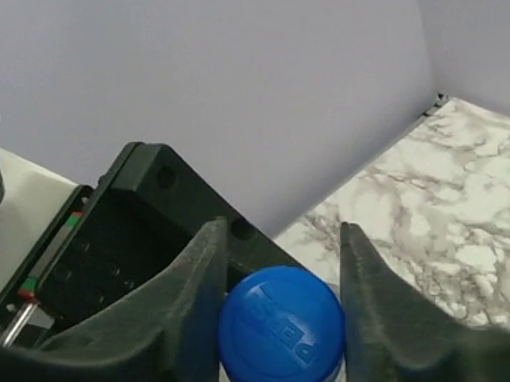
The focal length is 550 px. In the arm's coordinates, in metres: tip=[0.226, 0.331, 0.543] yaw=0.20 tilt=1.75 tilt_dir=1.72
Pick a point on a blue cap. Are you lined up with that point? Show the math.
Blue cap: at (280, 333)
Where the gripper would land if it went straight down: below the picture
Gap right in the picture: about 0.000 m
Gap up in the picture: about -0.034 m (measured parallel to the ground, though from here the point appears above the landing spot)
Picture right, in the arm's axes = (cos(yaw), sin(yaw)) = (cos(0.20), sin(0.20)) = (0.980, 0.199)
Picture up, in the arm's axes = (-sin(yaw), cos(yaw)) = (-0.199, 0.980)
Move = gap right * picture right + gap up * picture up = 0.000 * (0.980, 0.199) + (-0.034) * (-0.199, 0.980) = (0.007, -0.033) m
Goal = tip + move = (0.226, 0.331) + (0.007, -0.033) = (0.233, 0.298) m
Length of the move = sqrt(0.007^2 + (-0.033)^2) = 0.034 m
Lined up (within 0.02 m)? 0.034 >= 0.02, so no
